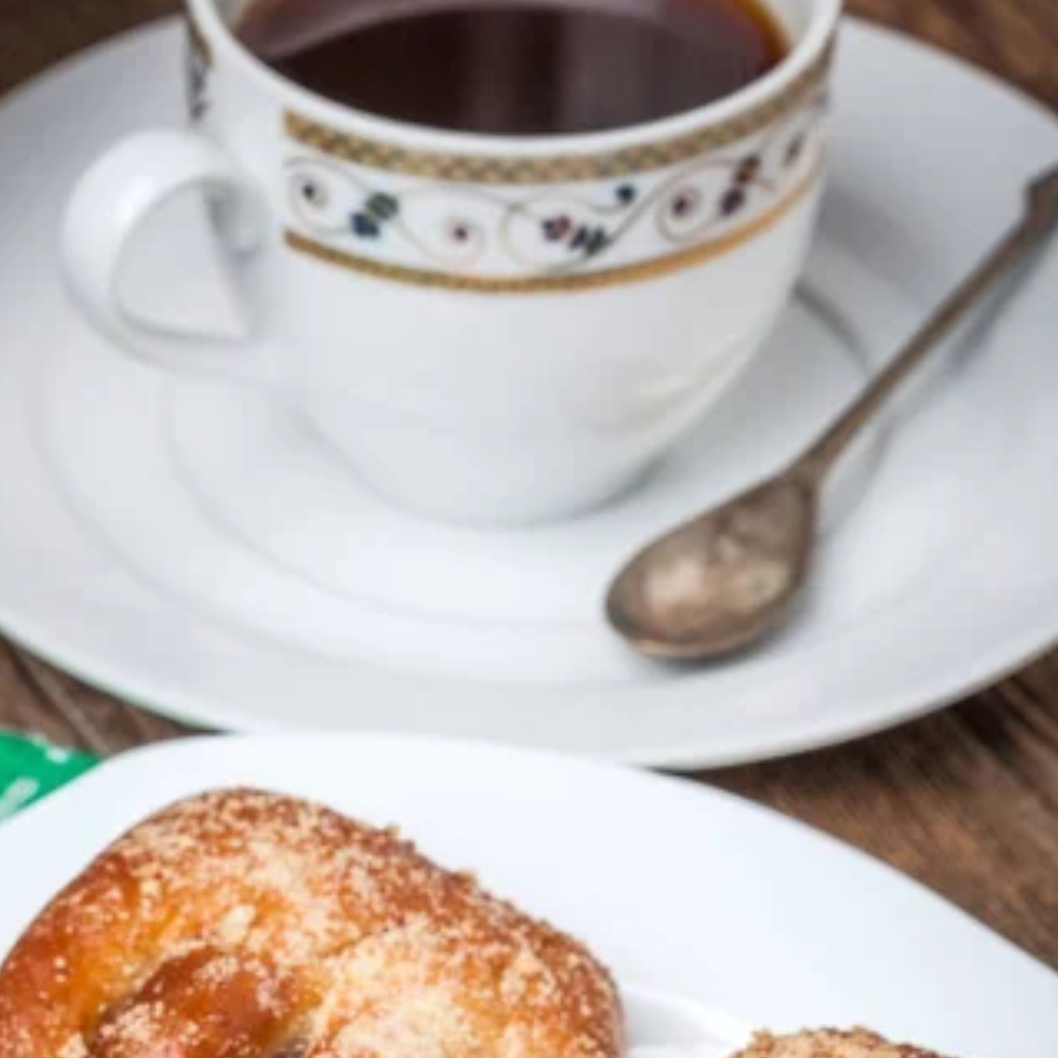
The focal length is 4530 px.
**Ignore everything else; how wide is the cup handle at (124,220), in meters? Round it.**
0.03

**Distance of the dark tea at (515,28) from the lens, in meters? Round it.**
0.62

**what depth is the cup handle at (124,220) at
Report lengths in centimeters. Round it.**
60

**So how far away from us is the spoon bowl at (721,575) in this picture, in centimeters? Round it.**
60

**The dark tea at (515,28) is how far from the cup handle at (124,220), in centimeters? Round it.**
6

